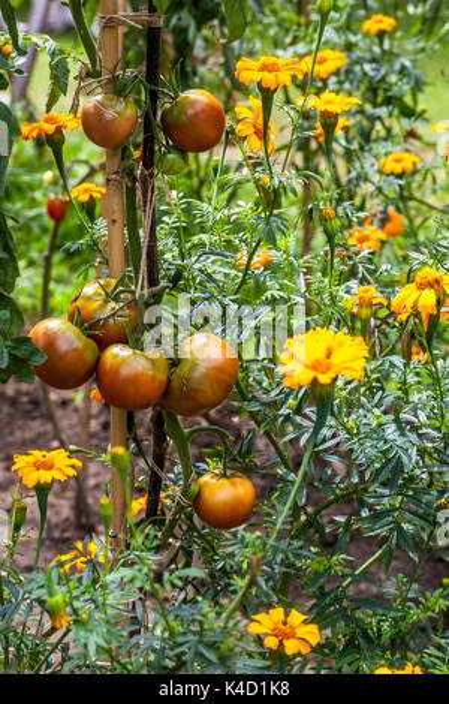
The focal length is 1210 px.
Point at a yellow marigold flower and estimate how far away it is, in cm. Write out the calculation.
Location: (322, 358)
Opposite edges: (280, 363), (368, 352)
Size in the image = √((368 − 280)² + (363 − 352)²) = 89 px
Physical size ≈ 6.2 cm
Distance from the camera = focal length × physical size / size in the image = 1210 × 6.2 / 89 = 84.3 cm
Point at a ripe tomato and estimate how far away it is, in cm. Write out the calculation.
Location: (201, 375)
Opposite edges: (178, 414), (222, 340)
Size in the image = √((222 − 178)² + (414 − 340)²) = 86 px
Physical size ≈ 6.4 cm
Distance from the camera = focal length × physical size / size in the image = 1210 × 6.4 / 86 = 90.0 cm
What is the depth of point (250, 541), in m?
0.907
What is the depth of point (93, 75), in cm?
94.0
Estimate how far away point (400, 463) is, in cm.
93.9
